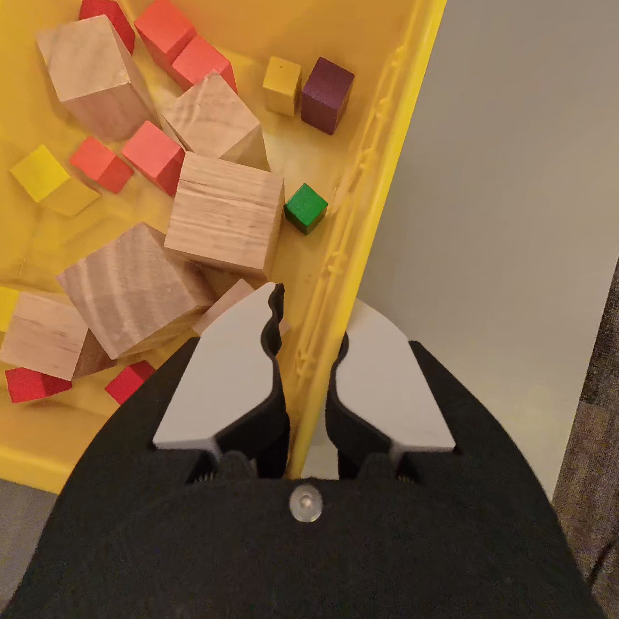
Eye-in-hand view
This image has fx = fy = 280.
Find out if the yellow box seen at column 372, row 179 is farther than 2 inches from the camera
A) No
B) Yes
B
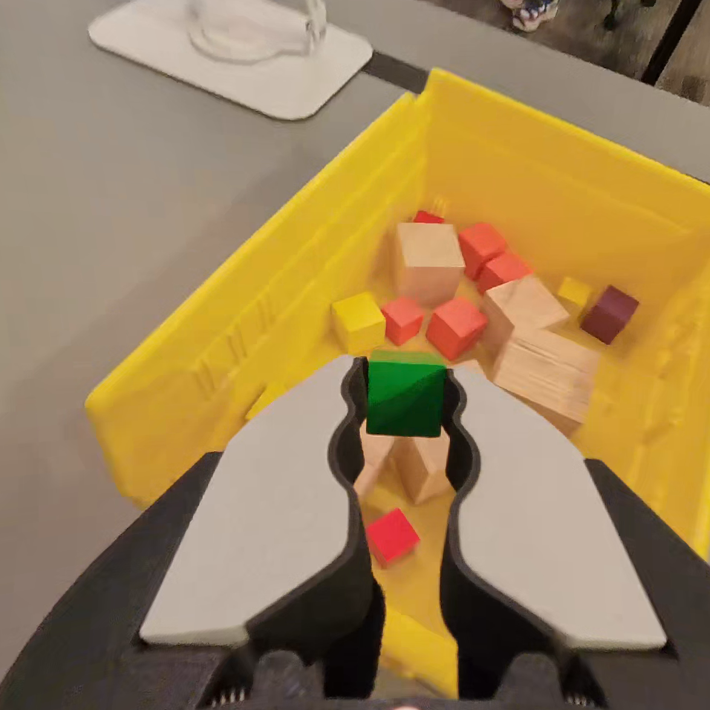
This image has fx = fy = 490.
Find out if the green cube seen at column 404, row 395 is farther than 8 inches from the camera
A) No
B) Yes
A
